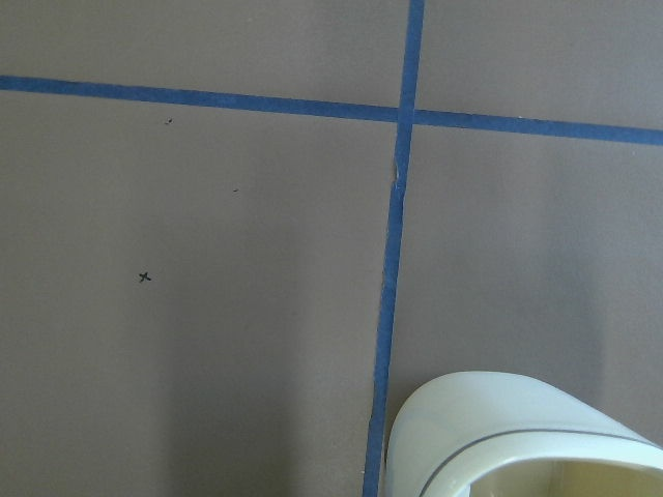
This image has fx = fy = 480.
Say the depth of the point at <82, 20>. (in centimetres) 32.8 centimetres
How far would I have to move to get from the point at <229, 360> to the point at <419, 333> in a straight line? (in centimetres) 13.1 centimetres
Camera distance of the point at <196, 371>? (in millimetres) 328 millimetres
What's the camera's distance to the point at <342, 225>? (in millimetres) 325 millimetres
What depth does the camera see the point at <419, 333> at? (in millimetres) 325 millimetres
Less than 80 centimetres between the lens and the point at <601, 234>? yes
